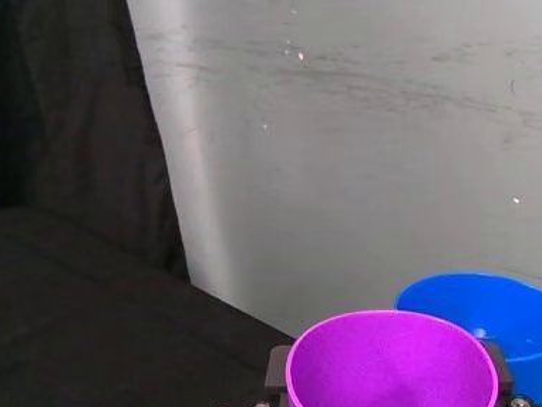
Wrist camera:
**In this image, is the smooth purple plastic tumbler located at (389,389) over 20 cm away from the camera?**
No.

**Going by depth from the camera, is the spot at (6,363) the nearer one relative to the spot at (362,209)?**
Yes.

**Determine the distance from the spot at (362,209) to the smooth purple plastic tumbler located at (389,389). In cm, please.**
Roughly 63.5 cm.

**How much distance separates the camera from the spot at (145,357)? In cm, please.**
48.8 cm or so.

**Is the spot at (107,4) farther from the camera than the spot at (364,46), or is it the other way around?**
The spot at (107,4), by depth.

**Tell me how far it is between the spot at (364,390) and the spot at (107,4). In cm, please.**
About 81.9 cm.

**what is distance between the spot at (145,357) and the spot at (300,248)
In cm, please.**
About 45.6 cm.

